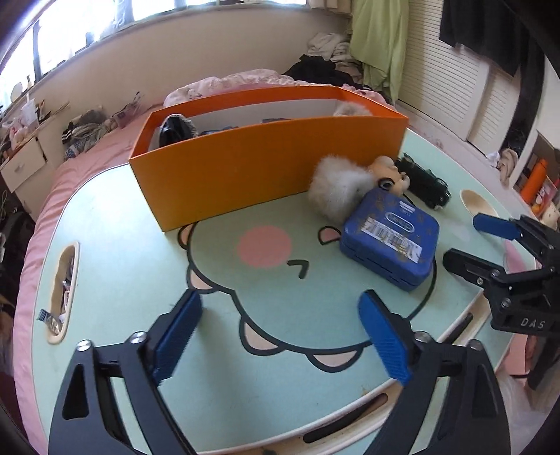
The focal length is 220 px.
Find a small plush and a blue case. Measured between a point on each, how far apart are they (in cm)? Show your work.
Small plush: pixel (339, 185), depth ≈ 13.0 cm
Blue case: pixel (389, 236), depth ≈ 12.0 cm
Gap across the image ≈ 4.3 cm
Depth gap = 13.0 - 12.0 = 1.0 cm
Total distance = √(gap across the image² + depth gap²) = √(4.3² + 1.0²) = 4.4 cm
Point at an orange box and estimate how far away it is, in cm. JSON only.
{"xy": [197, 179], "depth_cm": 13.2}
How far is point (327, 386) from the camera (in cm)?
8.6
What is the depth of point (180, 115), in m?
0.156
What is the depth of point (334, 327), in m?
0.107
